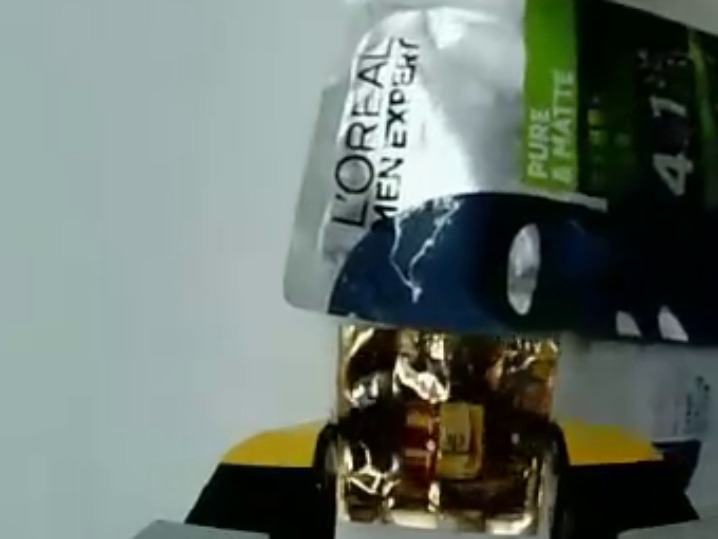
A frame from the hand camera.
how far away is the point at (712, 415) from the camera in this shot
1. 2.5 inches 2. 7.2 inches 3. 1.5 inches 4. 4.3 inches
4. 4.3 inches
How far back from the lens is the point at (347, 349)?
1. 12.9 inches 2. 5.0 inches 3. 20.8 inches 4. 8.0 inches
2. 5.0 inches
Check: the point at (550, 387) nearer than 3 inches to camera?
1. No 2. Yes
1. No
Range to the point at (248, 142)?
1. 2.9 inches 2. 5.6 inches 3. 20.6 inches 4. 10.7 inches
2. 5.6 inches
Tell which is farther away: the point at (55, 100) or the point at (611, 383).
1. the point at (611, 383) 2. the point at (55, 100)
2. the point at (55, 100)
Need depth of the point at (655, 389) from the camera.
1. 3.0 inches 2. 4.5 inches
2. 4.5 inches
